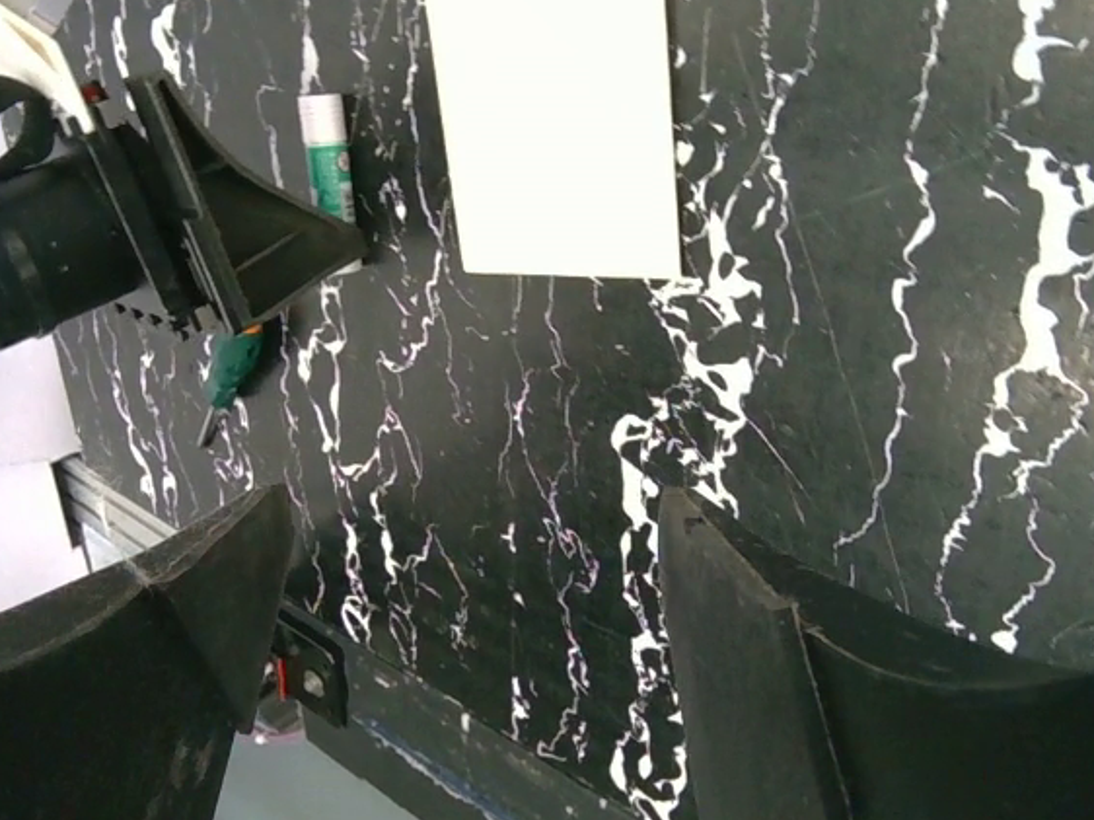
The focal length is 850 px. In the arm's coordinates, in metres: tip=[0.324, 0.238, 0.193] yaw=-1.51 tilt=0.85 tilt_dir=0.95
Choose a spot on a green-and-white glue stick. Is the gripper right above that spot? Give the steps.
Green-and-white glue stick: pixel (320, 104)
Where the gripper would land: (845, 305)
Offset right in the image ≈ -0.247 m
Offset up in the image ≈ 0.056 m
Image right, in the arm's axes = (cos(yaw), sin(yaw)) = (cos(-1.51), sin(-1.51)) = (0.061, -0.998)
Image up, in the arm's axes = (-sin(yaw), cos(yaw)) = (0.998, 0.061)
Move = offset right × image right + offset up × image up = -0.247 × (0.061, -0.998) + 0.056 × (0.998, 0.061) = (0.041, 0.250) m
New position = tip + move = (0.324, 0.238) + (0.041, 0.250) = (0.365, 0.488) m
Length of the move = √(0.041² + 0.250²) = 0.253 m
Lined up (within 0.02 m)? 0.253 ≥ 0.02, so no
